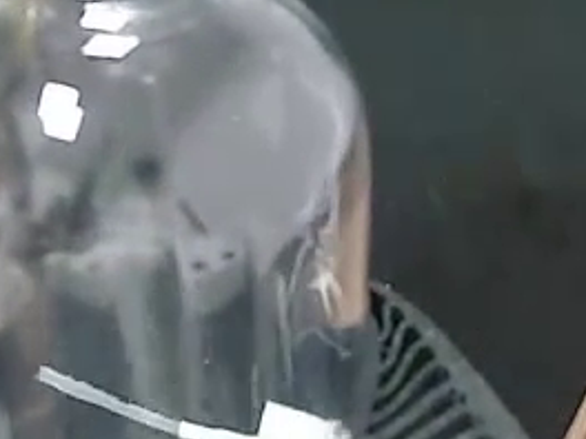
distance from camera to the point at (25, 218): 11.9 cm
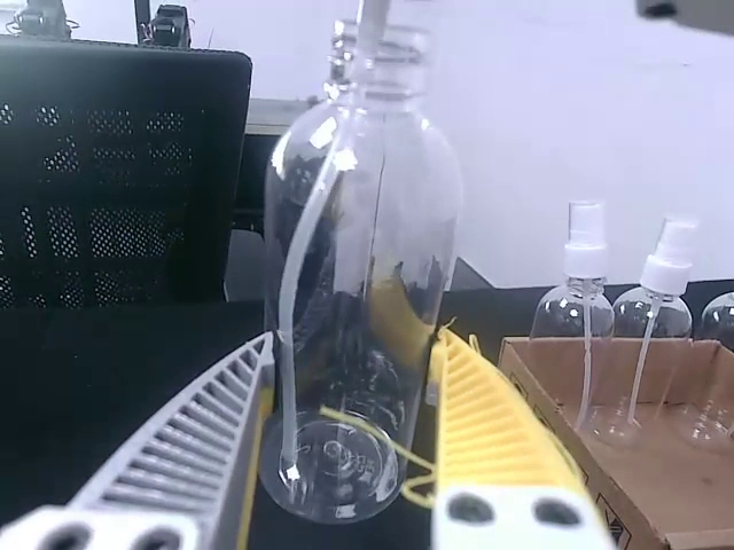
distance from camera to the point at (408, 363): 12.1 cm
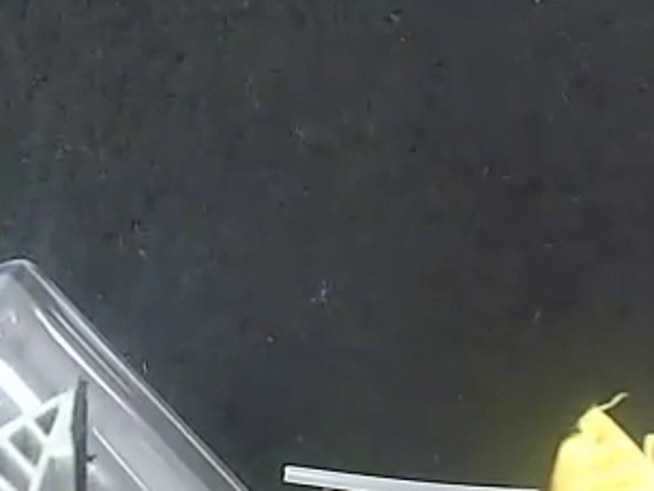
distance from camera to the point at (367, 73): 22.7 cm
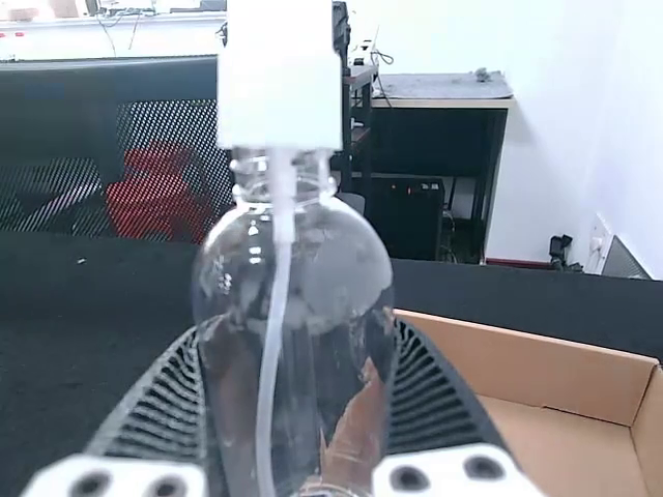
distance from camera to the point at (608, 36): 123.8 cm
